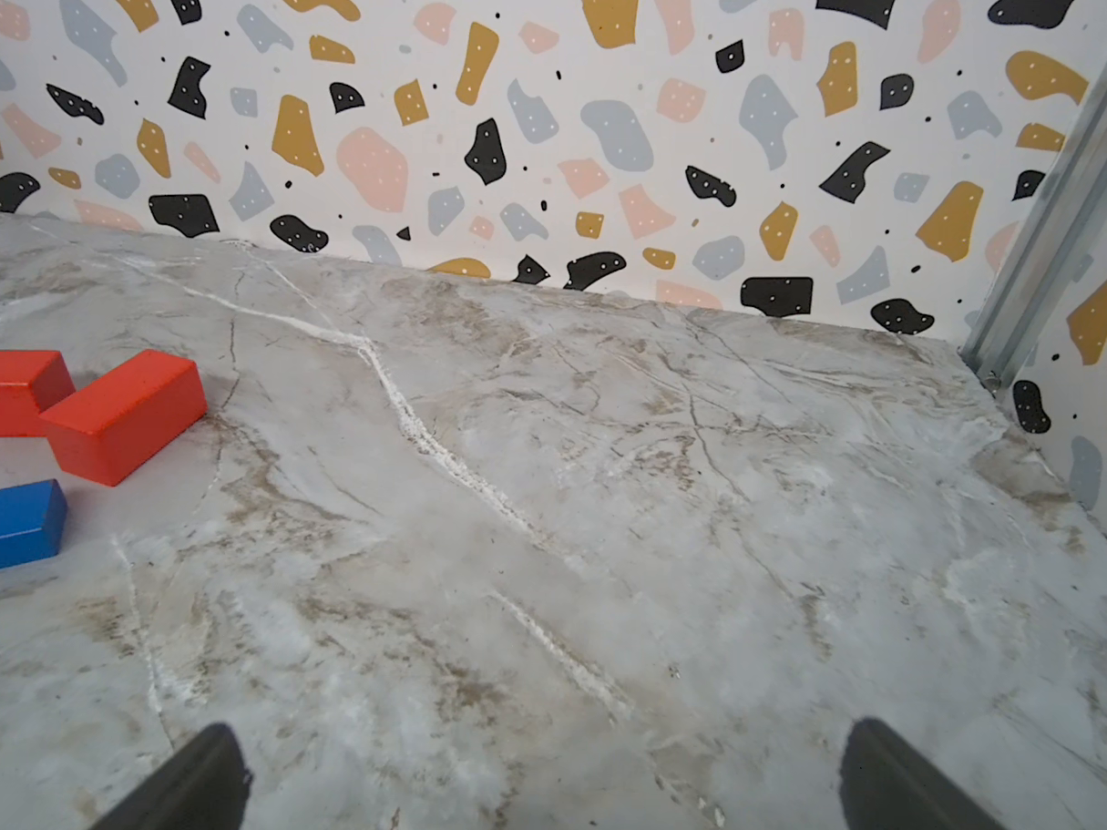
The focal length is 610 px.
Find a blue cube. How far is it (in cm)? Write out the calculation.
Position in the image: (8, 527)
Edges: (0, 489), (14, 565)
Size in pixels = √((14 − 0)² + (565 − 489)²) = 77 px
Actual size ≈ 3.0 cm
Distance = focal length × actual size / size in pixels = 610 × 3.0 / 77 = 23.8 cm
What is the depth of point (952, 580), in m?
0.275
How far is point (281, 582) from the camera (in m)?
0.244
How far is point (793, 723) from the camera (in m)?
0.216
